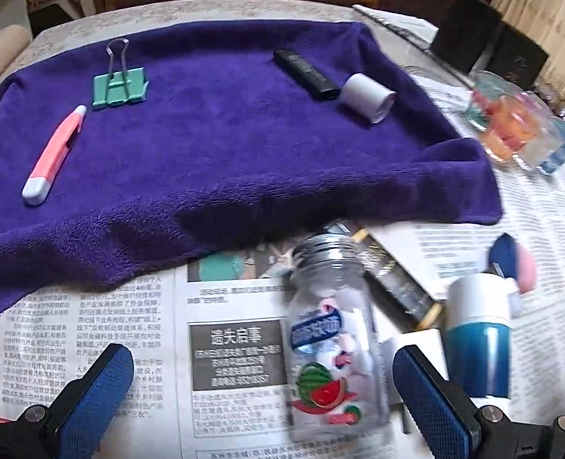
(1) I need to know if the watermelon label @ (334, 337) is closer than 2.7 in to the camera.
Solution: No.
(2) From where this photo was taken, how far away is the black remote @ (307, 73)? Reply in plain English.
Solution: The black remote @ (307, 73) sits about 9.1 in away.
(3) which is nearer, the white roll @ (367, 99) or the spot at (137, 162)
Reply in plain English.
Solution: The spot at (137, 162), I think.
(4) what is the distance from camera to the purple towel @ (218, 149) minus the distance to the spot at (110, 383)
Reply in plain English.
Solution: 3.9 in farther.
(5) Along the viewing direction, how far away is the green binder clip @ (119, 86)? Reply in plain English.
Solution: Looks like 7.7 in.
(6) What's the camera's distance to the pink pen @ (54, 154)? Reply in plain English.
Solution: I'd estimate 6.1 in.
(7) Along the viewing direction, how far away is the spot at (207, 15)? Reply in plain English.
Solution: Close to 13.1 in.
